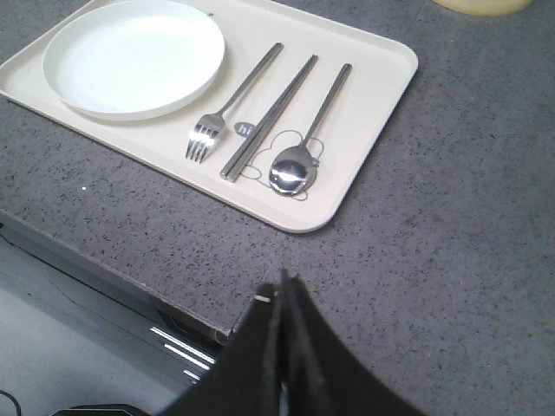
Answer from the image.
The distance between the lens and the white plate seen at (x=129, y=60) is 45.7 centimeters.
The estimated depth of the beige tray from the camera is 45.3 centimeters.
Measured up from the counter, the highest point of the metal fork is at 1.9 centimeters.
